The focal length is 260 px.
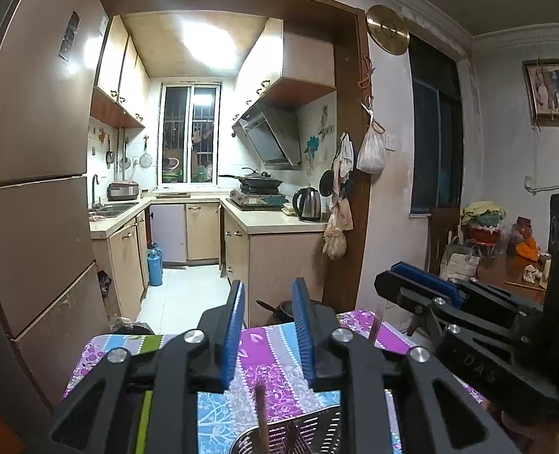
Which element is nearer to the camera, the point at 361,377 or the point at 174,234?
the point at 361,377

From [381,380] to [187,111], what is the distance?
3.435m

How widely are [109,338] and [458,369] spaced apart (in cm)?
65.8

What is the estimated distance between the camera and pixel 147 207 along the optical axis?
8.097 feet

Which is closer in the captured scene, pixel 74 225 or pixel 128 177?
pixel 74 225

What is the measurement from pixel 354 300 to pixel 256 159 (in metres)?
2.164

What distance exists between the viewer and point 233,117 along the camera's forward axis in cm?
280.1

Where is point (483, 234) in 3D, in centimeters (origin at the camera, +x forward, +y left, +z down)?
(146.4, -153.4, 5.2)

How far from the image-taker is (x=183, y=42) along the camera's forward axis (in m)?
1.765

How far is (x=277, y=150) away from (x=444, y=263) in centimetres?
161.1

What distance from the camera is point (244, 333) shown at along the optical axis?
0.576m

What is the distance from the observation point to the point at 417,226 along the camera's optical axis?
148.4 centimetres

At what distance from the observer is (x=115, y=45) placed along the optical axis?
3.895 ft

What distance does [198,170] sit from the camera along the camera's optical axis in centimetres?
314.4

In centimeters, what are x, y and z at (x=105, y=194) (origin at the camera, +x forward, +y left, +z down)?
(226.1, 186.1, -35.1)

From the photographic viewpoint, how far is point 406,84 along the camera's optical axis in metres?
1.243

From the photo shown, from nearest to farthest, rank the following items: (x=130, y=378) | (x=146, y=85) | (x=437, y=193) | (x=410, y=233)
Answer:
(x=130, y=378), (x=410, y=233), (x=437, y=193), (x=146, y=85)

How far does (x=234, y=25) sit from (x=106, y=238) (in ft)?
6.070

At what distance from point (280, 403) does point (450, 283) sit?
0.364m

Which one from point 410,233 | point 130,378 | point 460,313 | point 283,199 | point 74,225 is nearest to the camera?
point 130,378

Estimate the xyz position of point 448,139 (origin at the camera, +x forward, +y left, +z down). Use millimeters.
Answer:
(1587, -1318, -674)

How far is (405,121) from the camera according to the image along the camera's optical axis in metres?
1.286

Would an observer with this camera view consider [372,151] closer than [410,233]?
Yes
